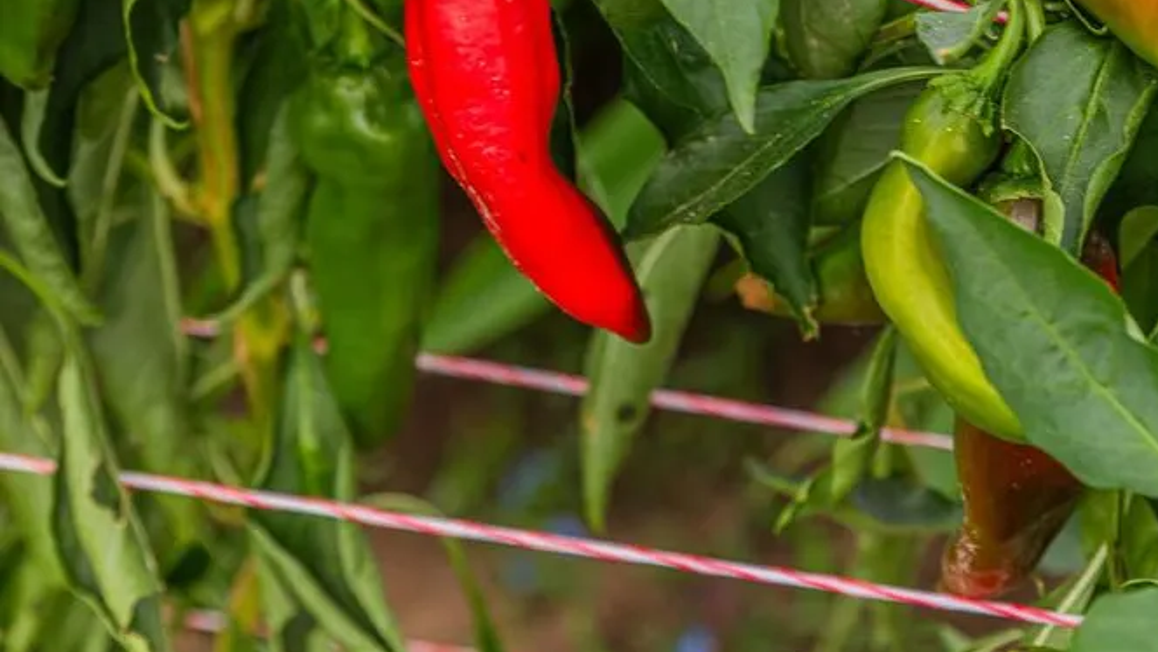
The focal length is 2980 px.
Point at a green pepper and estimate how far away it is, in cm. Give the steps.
Location: (368, 224)
Edges: (354, 14), (379, 440)
Size in pixels = sqrt((379 - 354)^2 + (440 - 14)^2) = 427 px
Actual size ≈ 12.3 cm
Depth = focal length * actual size / size in pixels = 2980 * 12.3 / 427 = 85.8 cm
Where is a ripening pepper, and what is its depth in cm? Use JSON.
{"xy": [504, 58], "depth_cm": 73.1}
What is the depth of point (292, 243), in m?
0.892
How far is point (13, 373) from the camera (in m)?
0.937
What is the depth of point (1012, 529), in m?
0.776
